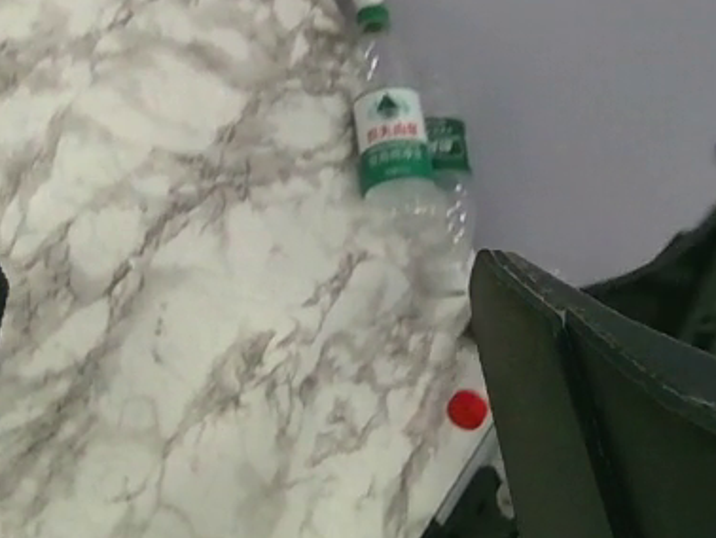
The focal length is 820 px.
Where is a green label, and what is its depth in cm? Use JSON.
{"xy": [393, 127], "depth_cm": 73.5}
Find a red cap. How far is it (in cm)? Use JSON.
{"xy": [465, 410], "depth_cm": 69.2}
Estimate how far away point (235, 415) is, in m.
0.574
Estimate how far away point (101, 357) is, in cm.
52.0
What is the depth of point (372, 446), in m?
0.654
